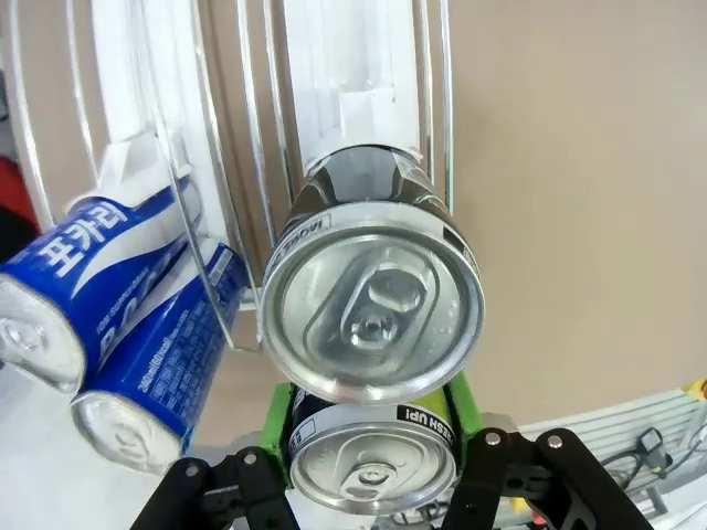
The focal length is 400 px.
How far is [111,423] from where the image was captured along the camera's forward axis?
0.127 metres

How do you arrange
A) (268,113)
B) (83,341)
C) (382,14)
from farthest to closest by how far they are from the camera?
(268,113), (382,14), (83,341)

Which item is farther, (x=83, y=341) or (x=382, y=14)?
(x=382, y=14)

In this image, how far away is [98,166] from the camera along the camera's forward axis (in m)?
0.208

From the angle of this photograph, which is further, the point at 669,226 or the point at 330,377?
the point at 669,226

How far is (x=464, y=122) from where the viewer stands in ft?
0.669

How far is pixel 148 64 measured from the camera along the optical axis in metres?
0.176

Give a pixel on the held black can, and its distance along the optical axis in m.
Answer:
[370,473], 0.111 m

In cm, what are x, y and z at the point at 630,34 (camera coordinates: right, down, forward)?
(16.3, -15.2, 16.8)

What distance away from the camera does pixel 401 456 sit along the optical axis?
0.107 m

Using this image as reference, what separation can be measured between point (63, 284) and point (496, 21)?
23.2 centimetres

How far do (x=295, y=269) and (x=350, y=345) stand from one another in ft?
0.073

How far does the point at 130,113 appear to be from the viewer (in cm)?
19.0

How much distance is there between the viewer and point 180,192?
190mm

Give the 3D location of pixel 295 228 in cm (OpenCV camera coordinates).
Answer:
(-1.6, -1.4, 9.4)

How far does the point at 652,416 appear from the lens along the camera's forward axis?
21.82 inches

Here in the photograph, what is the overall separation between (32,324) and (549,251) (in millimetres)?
279

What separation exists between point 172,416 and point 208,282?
71mm
